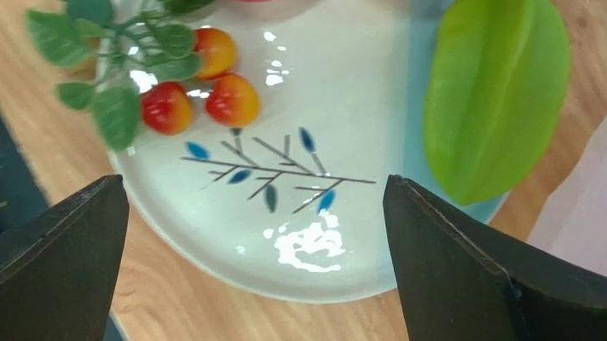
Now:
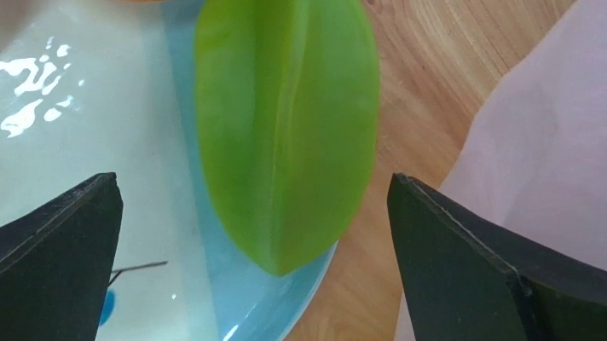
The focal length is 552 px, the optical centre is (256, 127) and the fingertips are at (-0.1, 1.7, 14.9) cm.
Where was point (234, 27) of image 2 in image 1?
[471, 24]
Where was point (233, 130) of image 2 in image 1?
[454, 96]
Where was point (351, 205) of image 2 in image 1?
[528, 164]
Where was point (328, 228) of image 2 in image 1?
[506, 177]
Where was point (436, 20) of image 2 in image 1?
out of view
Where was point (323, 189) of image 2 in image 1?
[514, 145]
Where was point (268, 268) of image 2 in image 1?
[457, 198]
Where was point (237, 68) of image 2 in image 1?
[467, 53]
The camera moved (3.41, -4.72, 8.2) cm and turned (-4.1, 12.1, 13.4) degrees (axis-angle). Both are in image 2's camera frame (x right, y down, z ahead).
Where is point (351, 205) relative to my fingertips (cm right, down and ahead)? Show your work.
In image 1: (528, 164)
Lens distortion: small
Without the rotation = (528, 164) rotated by (4.1, -12.1, -13.4) degrees = (393, 77)
Parallax in y = 77 - 205 = -128 px
Pixels from centre = 77 - 127 = -50 px
Depth = (focal length * move down - pixels from centre * move ahead) / parallax = (552 * (-4.72) - (-50) * 8.2) / (-128) = (-2605.44 - (-410)) / (-128) = -2195.44 / (-128) = 17.2 cm
Right of the camera = (x - centre x) * depth / focal length = (351 - 256) * 17.2 / 552 = 3.0 cm
Down from the camera = (y - centre y) * depth / focal length = (205 - 127) * 17.2 / 552 = 2.4 cm
Offset = (right, down, depth) - fingertips = (3.0, 2.4, 17.2) - (-0.1, 1.7, 14.9) = (3.1, 0.7, 2.3) cm
Would the fingertips close on that exact spot? no
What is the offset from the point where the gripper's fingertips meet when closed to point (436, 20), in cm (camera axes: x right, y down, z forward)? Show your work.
In image 1: out of view, so can't triangulate
Depth by eye: about 22.8 cm
Right of the camera = (x - centre x) * depth / focal length = (436 - 256) * 22.8 / 552 = 7.4 cm
Down from the camera = (y - centre y) * depth / focal length = (20 - 127) * 22.8 / 552 = -4.4 cm
Offset = (right, down, depth) - fingertips = (7.4, -4.4, 22.8) - (-0.1, 1.7, 14.9) = (7.5, -6.1, 7.9) cm
Would the fingertips close on that exact spot? no
